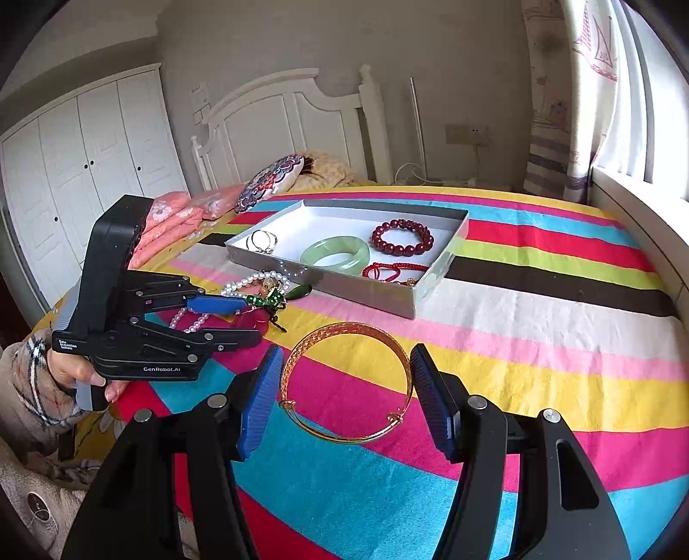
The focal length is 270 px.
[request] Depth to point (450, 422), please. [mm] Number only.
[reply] 70
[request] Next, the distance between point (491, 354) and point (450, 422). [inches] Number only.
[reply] 4.6
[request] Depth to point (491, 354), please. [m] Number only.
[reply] 0.163
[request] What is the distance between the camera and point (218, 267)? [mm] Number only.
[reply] 373
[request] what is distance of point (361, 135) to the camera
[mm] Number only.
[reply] 1072
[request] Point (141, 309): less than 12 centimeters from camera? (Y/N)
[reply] N
